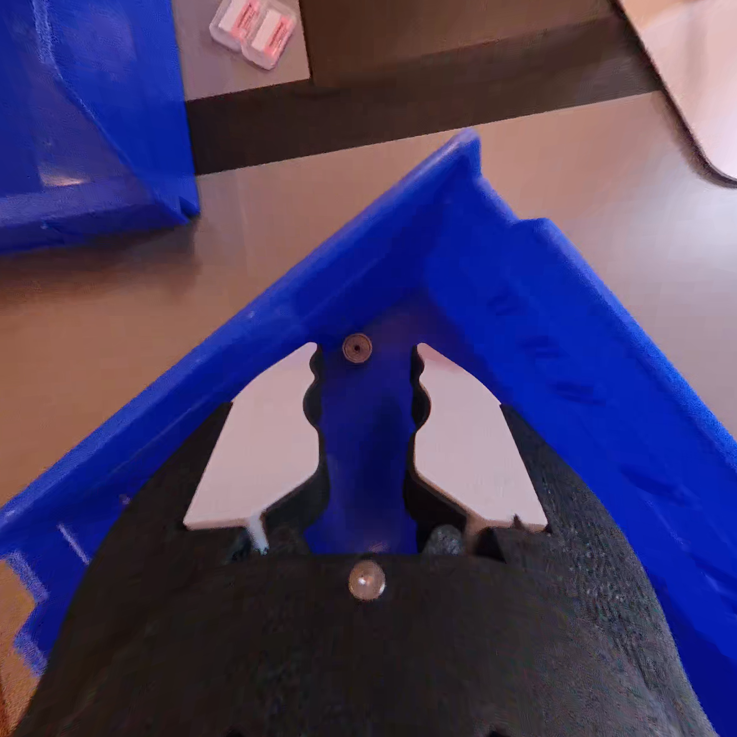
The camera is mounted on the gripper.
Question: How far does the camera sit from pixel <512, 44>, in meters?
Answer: 0.186 m

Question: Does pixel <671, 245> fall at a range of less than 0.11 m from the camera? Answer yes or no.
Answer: No

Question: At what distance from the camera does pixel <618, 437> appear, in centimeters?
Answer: 12.3 cm

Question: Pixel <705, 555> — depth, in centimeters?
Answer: 12.3 cm

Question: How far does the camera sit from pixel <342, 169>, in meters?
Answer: 0.196 m

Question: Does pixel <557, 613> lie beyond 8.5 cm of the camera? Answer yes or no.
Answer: No

